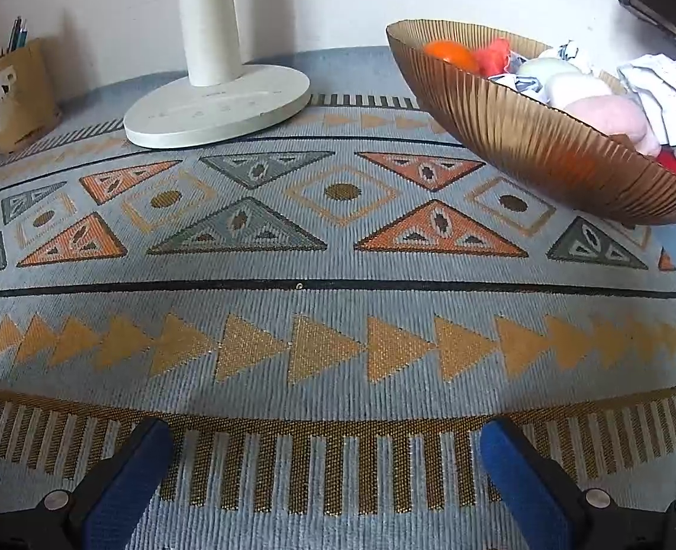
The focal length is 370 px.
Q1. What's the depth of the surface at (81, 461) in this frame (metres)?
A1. Roughly 0.095 m

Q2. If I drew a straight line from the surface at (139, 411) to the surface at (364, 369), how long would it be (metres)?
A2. Roughly 0.085 m

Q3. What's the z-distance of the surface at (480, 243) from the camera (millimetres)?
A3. Roughly 173 mm

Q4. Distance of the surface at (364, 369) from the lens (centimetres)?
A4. Roughly 12.7 cm

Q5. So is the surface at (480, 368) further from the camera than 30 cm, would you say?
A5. No

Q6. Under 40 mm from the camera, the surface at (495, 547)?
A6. No

